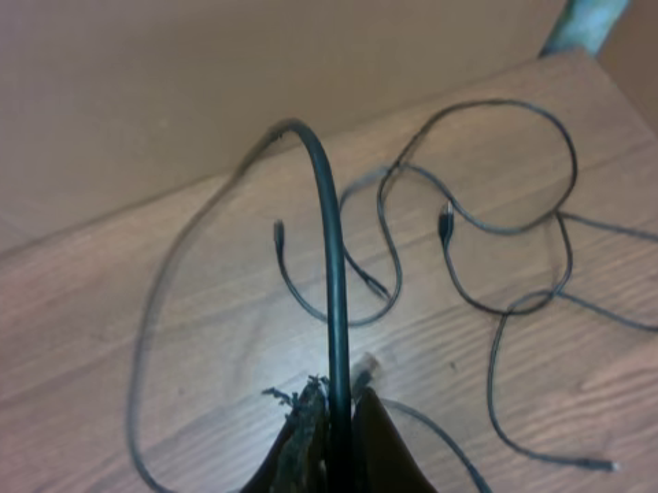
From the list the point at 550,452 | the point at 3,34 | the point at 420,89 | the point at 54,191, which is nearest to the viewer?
the point at 3,34

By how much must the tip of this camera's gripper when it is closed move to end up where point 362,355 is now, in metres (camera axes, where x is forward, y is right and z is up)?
(0.361, 0.031, -0.077)

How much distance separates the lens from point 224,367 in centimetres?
46.2

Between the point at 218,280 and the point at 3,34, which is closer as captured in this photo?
the point at 3,34

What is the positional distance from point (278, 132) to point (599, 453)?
45.5 centimetres

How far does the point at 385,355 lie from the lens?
454 millimetres

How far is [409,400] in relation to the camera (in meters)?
0.436

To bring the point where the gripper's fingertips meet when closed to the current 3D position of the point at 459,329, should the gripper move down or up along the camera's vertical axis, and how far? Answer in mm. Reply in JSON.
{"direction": "down", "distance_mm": 52}

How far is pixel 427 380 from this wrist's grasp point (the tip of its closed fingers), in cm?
37.3

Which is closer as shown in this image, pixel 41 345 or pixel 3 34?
pixel 3 34

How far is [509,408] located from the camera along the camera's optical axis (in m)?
0.426

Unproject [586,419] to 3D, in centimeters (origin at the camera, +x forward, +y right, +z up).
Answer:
(41.6, 24.9, -16.8)

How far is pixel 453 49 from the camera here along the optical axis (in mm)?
508

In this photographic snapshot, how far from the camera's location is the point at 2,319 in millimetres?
500

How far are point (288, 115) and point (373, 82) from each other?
0.105m

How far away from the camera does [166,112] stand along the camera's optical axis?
0.434m

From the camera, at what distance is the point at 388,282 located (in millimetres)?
482

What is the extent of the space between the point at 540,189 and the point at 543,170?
0.088ft

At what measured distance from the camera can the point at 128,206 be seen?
1.751 ft

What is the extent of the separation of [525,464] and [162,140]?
478mm

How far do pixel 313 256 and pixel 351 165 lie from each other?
0.126 meters

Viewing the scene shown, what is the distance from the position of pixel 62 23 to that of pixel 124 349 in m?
0.309

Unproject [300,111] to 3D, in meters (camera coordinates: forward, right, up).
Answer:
(0.504, -0.031, 0.153)

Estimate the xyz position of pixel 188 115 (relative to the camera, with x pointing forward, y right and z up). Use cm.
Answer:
(44.8, -13.9, 13.0)

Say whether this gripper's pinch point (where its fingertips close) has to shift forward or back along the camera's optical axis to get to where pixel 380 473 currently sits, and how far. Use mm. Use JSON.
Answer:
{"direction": "back", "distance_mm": 36}

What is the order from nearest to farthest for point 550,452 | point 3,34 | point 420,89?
point 3,34, point 550,452, point 420,89

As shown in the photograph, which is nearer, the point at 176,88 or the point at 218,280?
the point at 176,88
